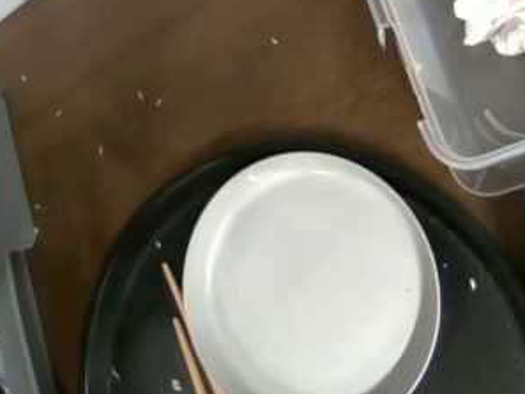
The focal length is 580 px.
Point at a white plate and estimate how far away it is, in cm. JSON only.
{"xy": [310, 278], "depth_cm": 39.3}
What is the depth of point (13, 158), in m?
0.544
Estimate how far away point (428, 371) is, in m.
0.353
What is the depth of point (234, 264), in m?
0.418
